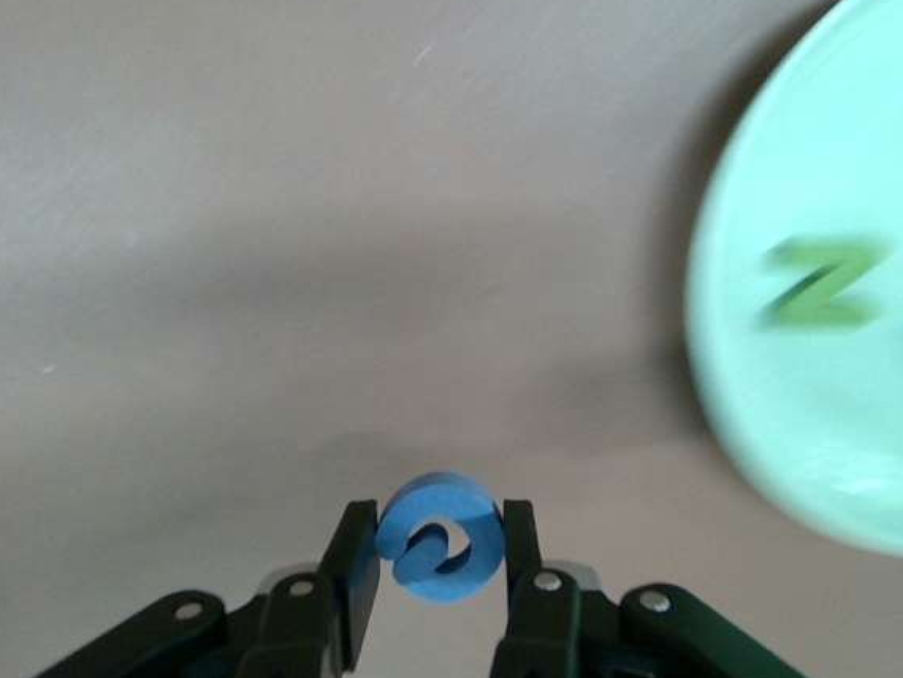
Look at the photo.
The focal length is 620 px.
Which is closest to the camera between the green plate at pixel <824, 434> and the round blue letter at pixel <431, 506>? the round blue letter
